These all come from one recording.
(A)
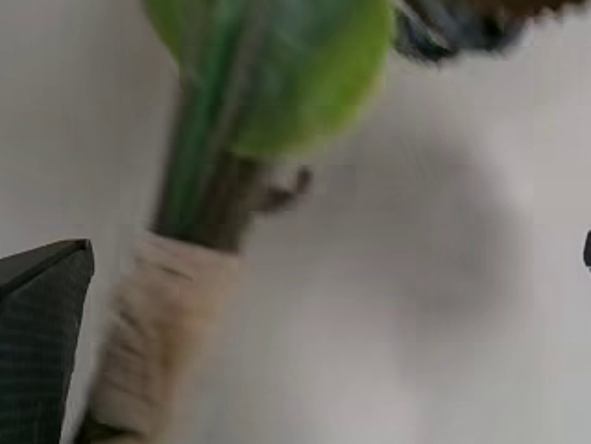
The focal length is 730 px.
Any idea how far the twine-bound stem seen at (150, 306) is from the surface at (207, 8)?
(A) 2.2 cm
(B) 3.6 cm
B
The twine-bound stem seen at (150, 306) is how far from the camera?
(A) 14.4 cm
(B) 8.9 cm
B
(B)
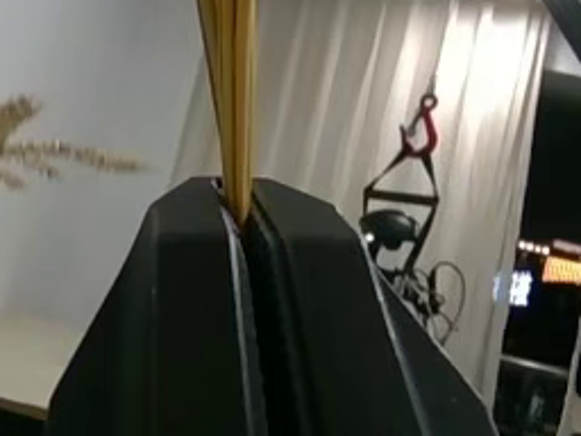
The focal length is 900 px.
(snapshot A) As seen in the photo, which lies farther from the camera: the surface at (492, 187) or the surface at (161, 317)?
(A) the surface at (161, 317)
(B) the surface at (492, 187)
B
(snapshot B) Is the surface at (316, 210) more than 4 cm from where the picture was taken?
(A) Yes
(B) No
A
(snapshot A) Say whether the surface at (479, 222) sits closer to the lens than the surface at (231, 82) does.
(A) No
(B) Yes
A
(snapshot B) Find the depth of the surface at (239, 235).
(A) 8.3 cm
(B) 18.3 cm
A
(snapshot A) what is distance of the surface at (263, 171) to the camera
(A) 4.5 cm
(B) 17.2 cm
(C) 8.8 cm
C
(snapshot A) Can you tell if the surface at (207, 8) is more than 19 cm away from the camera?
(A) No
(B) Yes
A
